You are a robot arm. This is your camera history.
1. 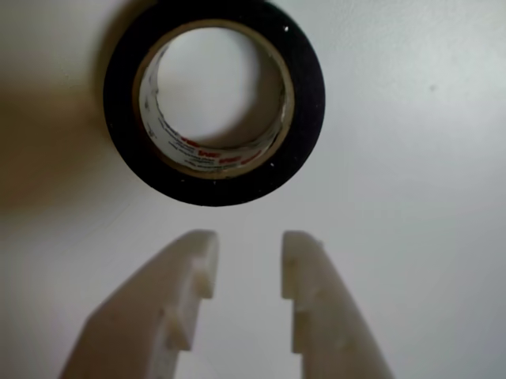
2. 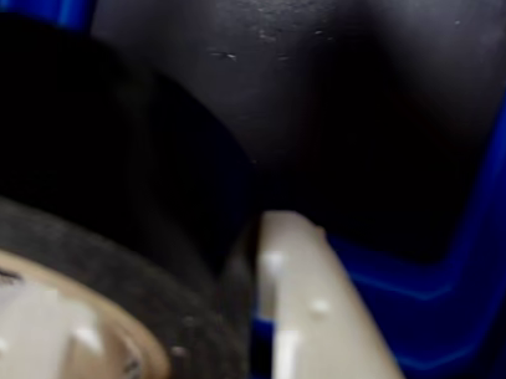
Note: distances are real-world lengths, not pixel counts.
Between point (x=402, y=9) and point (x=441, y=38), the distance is 3 centimeters.
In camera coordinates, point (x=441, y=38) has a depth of 20 centimeters.
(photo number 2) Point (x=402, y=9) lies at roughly 19 centimeters from the camera.
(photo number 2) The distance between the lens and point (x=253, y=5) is 19 centimeters.
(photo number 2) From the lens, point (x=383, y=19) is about 19 centimeters away.
